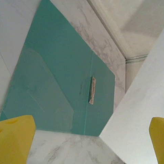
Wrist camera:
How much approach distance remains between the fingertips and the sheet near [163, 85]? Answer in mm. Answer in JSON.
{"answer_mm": 123}
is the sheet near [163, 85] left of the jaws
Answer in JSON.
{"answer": false}
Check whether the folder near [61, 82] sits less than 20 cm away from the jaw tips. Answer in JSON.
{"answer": false}
